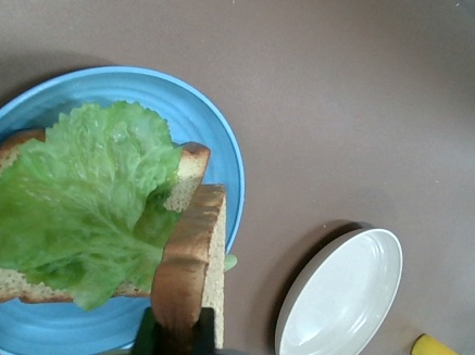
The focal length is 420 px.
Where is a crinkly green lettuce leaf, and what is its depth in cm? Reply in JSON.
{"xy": [76, 217], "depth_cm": 23.3}
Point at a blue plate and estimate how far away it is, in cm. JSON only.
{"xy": [38, 333], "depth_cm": 27.2}
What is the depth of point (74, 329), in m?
0.29
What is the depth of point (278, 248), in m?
0.41
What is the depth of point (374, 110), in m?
0.42
